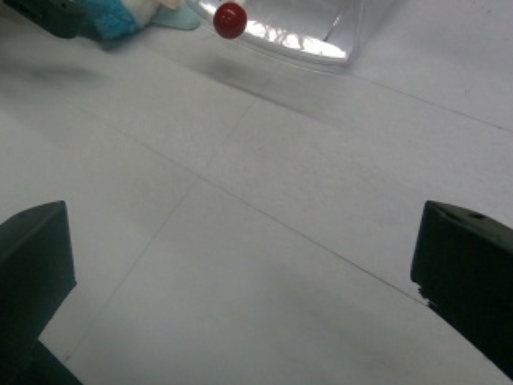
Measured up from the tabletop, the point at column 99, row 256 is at 0 cm.
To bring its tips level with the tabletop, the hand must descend 6 cm.
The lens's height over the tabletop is 16 cm.
